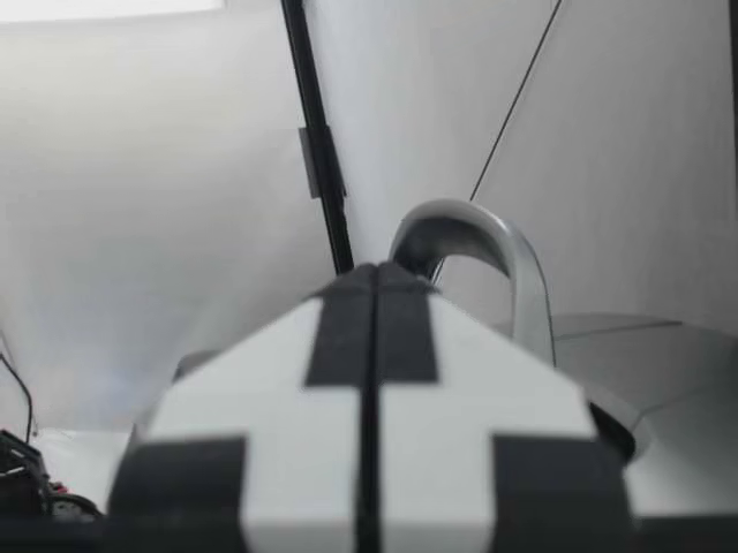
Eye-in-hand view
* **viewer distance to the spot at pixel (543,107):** 18.6 in.
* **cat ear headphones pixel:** Not in frame.
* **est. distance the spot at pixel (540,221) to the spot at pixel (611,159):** 3.4 in.
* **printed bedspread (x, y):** Printed bedspread not found.
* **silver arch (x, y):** (473,230)
